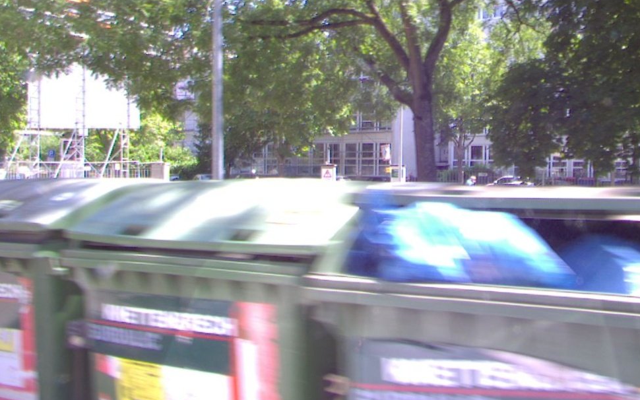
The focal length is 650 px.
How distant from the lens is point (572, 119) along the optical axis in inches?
594

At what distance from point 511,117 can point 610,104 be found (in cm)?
246

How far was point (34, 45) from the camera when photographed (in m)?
11.9

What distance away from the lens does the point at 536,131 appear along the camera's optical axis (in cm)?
1640

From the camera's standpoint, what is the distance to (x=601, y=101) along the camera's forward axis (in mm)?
14299

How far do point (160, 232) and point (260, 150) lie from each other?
53.6 meters

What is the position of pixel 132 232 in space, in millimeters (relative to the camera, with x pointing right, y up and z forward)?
(-707, -117, 2688)

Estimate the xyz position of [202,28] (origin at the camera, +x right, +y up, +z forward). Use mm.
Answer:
(-2461, 3568, 14479)

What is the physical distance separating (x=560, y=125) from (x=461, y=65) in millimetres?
4704

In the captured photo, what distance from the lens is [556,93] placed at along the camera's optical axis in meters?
16.1

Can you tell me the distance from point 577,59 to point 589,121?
278 cm

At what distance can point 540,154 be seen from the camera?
1635 cm

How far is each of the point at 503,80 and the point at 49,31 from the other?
432 inches

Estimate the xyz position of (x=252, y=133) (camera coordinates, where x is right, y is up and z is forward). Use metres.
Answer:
(-5.19, 5.16, 53.35)

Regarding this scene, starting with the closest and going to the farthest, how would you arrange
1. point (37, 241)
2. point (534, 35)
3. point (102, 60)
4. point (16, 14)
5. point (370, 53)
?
point (37, 241)
point (16, 14)
point (102, 60)
point (370, 53)
point (534, 35)

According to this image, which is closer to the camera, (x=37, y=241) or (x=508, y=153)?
(x=37, y=241)

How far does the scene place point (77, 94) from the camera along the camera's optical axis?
30485 millimetres

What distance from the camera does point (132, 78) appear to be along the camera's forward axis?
1370 centimetres

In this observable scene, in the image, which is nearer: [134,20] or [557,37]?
[134,20]

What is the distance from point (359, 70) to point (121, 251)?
15082mm

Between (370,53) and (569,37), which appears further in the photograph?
(569,37)

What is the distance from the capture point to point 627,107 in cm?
1454

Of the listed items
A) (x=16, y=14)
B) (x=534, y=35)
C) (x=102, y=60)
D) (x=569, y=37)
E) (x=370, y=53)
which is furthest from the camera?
(x=534, y=35)
